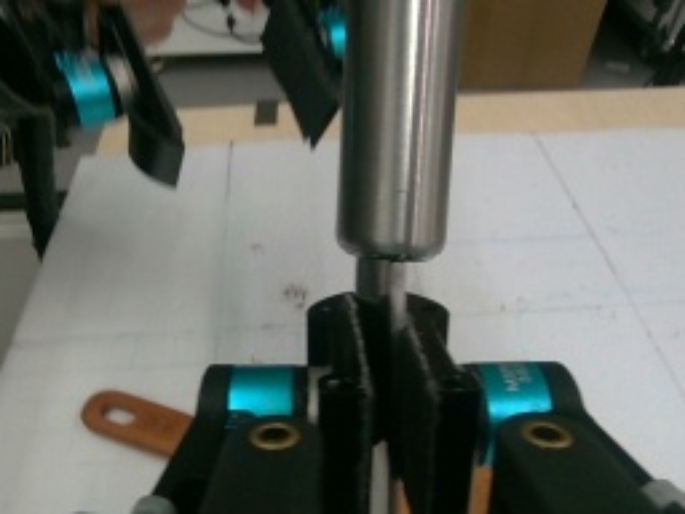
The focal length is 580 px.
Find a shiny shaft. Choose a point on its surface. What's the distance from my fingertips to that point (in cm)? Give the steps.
Where the fingertips would meet: pixel (359, 354), depth ~ 11.2 cm
Shiny shaft: pixel (405, 33), depth ~ 8.4 cm
Forward = object depth - fingertip depth = 8.4 - 11.2 = -2.8 cm
Right of the fingertips ~ 0.4 cm
Down from the fingertips ~ -4.8 cm
Distance = sqrt(forward**2 + right**2 + down**2) = sqrt((-2.8)**2 + 0.4**2 + (-4.8)**2) = 5.6 cm
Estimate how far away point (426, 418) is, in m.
0.08
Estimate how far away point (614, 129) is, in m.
0.49
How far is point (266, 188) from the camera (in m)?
0.44
